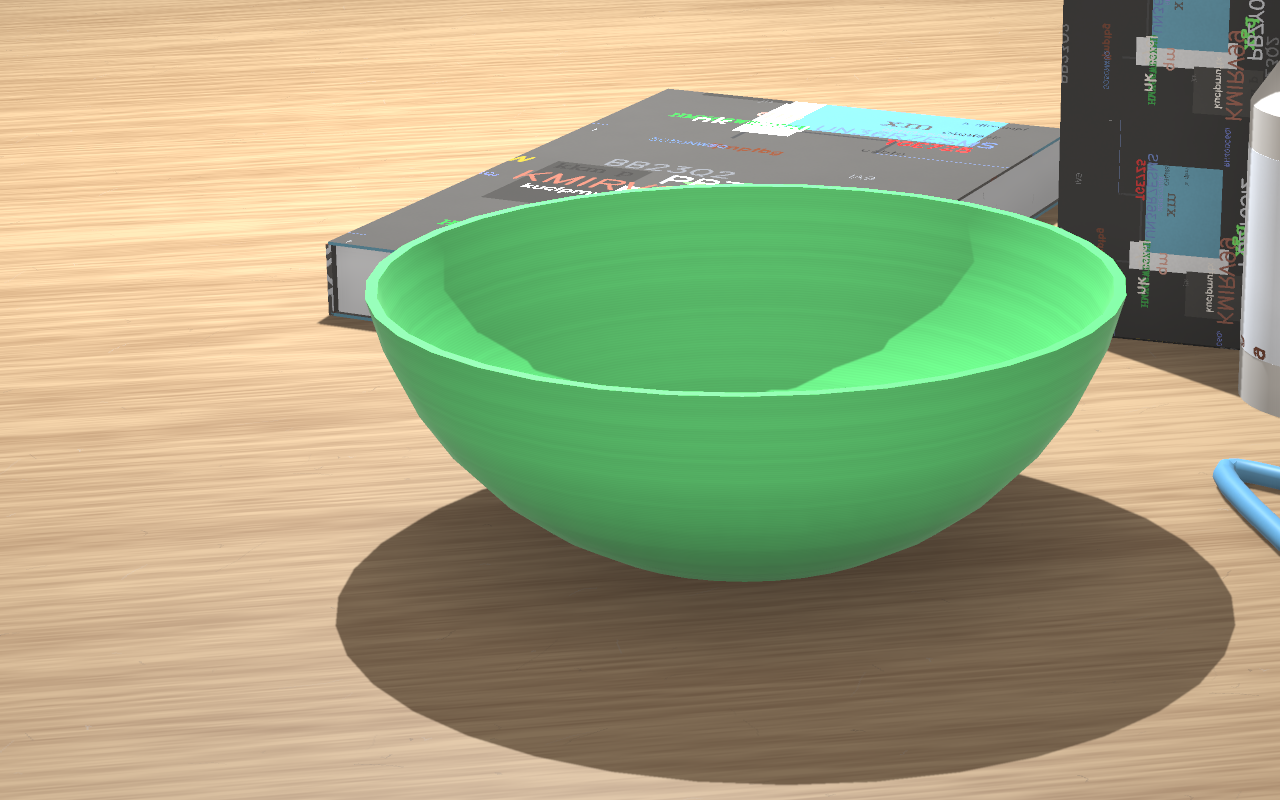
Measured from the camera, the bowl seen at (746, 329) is 93cm away.
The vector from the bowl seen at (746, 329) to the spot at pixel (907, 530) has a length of 14cm.
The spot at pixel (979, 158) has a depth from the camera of 113cm.
